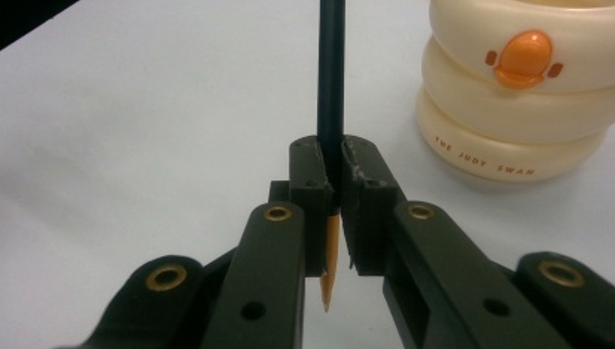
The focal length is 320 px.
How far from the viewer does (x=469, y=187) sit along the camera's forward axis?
19.2cm

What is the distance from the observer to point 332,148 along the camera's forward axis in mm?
95

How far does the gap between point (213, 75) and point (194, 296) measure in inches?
11.17

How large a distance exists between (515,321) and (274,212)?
48mm

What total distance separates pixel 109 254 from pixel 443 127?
215 mm

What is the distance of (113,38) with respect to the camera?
1.262 ft

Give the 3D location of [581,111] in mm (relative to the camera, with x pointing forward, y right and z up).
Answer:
(142, 121, 28)

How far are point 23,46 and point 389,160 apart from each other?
478 mm

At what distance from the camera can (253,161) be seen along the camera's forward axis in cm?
22.9

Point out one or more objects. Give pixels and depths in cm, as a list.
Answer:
- pencil (331, 78): 9.0 cm

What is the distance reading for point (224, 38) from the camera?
0.344 metres

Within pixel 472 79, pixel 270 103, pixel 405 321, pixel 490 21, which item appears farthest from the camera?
pixel 270 103

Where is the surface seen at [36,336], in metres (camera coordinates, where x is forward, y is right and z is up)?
(0.176, -0.148, -0.088)

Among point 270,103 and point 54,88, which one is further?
point 54,88

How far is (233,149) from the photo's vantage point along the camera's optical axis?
0.787 feet

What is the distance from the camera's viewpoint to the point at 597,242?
0.529 ft

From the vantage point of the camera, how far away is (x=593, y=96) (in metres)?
0.137

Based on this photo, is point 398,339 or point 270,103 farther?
point 270,103
